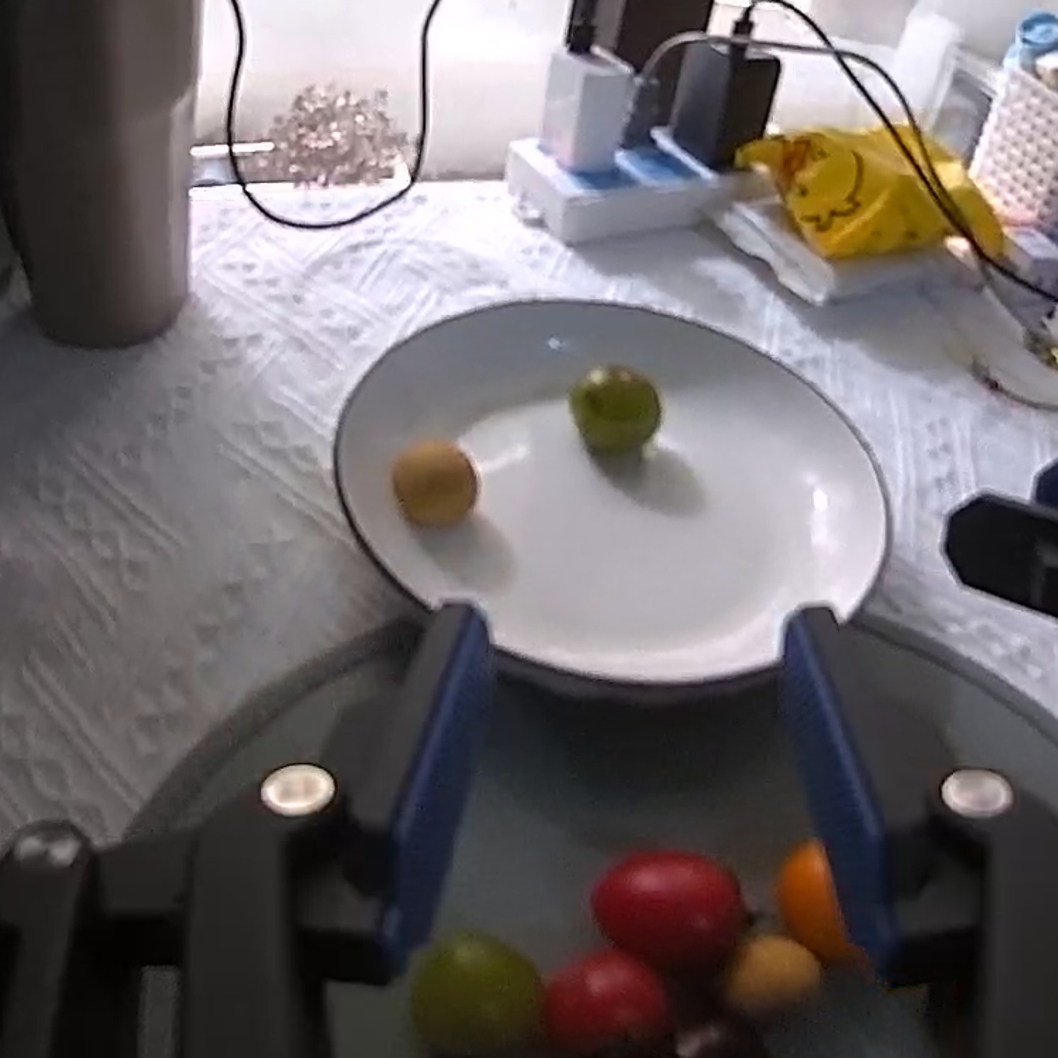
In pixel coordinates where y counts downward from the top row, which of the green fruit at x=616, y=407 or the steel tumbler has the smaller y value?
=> the steel tumbler
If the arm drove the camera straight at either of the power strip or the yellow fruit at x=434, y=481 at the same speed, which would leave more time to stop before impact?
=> the power strip
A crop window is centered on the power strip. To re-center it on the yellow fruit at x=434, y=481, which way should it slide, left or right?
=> left
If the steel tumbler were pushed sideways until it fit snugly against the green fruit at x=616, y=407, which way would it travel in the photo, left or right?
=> right
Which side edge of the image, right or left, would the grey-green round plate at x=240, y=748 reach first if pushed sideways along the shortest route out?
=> left
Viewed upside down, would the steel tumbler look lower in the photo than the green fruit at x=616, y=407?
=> yes
